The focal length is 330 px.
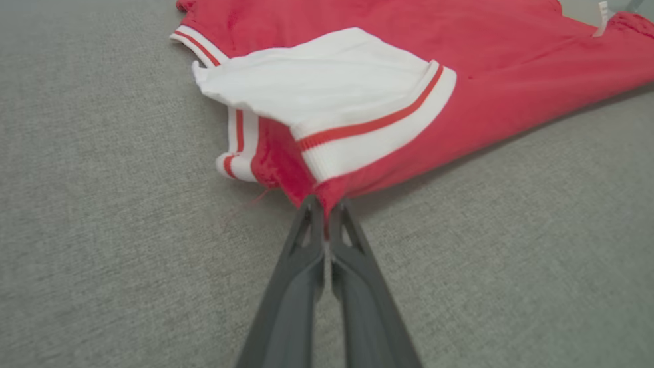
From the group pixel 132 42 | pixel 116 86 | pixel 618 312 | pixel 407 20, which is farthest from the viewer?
pixel 407 20

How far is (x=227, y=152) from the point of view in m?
0.159

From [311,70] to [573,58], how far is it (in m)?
0.224

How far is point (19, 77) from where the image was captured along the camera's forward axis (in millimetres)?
177

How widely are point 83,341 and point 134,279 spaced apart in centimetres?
2.4

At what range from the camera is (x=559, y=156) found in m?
0.202

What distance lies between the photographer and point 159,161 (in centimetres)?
15.0

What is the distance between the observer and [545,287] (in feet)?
0.482

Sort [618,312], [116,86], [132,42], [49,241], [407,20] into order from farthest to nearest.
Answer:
[407,20], [132,42], [116,86], [618,312], [49,241]

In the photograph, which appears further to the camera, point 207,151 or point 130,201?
point 207,151

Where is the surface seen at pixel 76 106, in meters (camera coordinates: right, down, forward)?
(-0.129, -0.040, 0.166)

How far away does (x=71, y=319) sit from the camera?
4.20 inches

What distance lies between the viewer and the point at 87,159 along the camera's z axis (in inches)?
5.73

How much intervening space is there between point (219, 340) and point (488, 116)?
0.175 metres

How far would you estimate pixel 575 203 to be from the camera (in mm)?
181

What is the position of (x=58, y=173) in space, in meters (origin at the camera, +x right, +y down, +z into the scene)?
(-0.116, -0.005, 0.139)

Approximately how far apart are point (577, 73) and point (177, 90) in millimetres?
285

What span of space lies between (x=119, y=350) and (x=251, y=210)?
66mm

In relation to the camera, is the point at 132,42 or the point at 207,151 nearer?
the point at 207,151

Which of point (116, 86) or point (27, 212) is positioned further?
point (116, 86)

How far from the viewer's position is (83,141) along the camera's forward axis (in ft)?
0.497

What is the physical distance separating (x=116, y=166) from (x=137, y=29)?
5.30 inches

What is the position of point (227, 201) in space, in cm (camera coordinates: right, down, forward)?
(-4.3, 0.8, 14.3)
